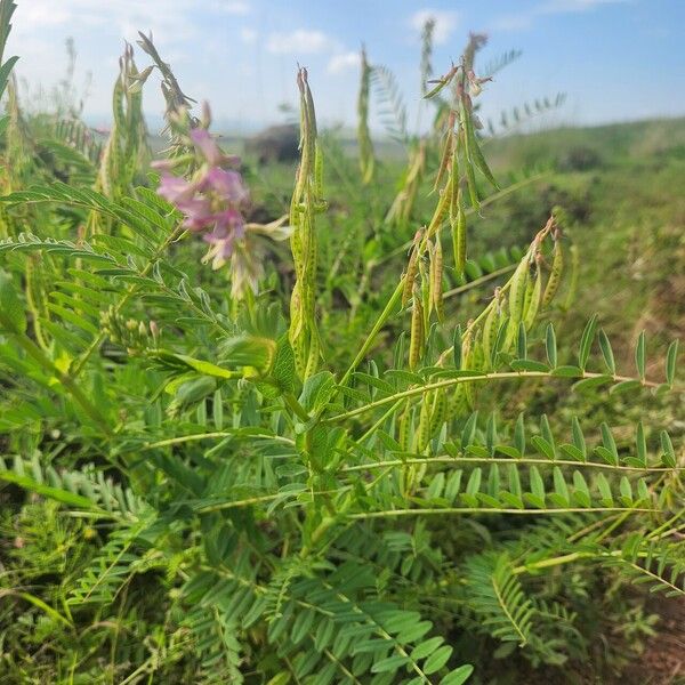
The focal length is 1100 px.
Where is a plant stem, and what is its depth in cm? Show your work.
Pixel: (467, 379)
Edge pixels: (323, 420), (657, 384)
Size in the image = sqrt((657 - 323)^2 + (420 - 384)^2) = 336 px
Real size: about 13.5 cm
Depth = focal length * real size / size in the image = 1100 * 13.5 / 336 = 44.2 cm
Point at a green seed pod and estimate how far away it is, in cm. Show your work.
Pixel: (459, 239)
Edge pixels: (459, 191), (459, 282)
Size in the image = 282 - 191 = 91 px
Real size: about 3.6 cm
Depth = focal length * real size / size in the image = 1100 * 3.6 / 91 = 43.5 cm
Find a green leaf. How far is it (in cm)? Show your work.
Pixel: (284, 365)
Edge pixels: (283, 335), (285, 392)
Size in the image = sqrt((285 - 283)^2 + (392 - 335)^2) = 57 px
Real size: about 2.2 cm
Depth = focal length * real size / size in the image = 1100 * 2.2 / 57 = 42.5 cm
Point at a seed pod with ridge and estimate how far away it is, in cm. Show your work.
Pixel: (416, 331)
Edge pixels: (412, 370), (418, 289)
Size in the image = sqrt((418 - 412)^2 + (370 - 289)^2) = 81 px
Real size: about 3.3 cm
Depth = focal length * real size / size in the image = 1100 * 3.3 / 81 = 44.8 cm
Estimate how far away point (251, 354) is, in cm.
38.2
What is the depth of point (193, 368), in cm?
42.0
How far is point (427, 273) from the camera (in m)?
0.44
